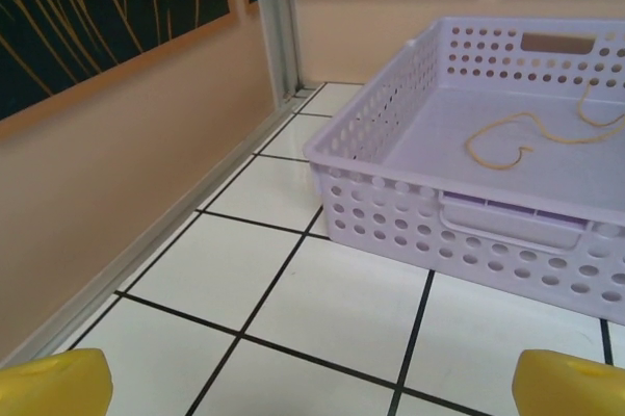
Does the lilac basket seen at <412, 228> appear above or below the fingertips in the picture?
Above.

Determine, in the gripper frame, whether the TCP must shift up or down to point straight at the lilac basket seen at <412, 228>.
Down.

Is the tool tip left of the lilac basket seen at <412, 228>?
Yep.

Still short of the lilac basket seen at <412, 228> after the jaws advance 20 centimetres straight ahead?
Nope.

